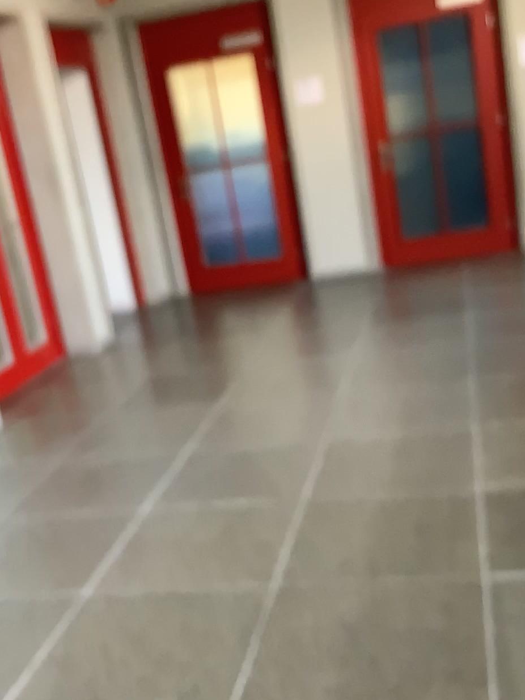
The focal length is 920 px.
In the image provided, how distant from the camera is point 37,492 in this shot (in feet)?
14.0

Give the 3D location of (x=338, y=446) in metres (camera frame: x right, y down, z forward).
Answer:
(0.35, 0.44, 4.19)

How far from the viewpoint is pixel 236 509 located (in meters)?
3.72

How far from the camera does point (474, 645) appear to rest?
258cm

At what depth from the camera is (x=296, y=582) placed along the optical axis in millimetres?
3092

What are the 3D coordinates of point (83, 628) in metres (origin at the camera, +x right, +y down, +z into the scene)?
(-0.58, 0.91, 3.00)

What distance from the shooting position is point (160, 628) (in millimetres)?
2931

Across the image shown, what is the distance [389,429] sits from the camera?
4.30m

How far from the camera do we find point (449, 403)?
451cm

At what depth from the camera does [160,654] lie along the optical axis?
9.15 ft

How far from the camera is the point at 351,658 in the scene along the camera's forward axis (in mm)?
2619

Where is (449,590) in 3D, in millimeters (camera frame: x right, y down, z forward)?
(582, 752, 2879)
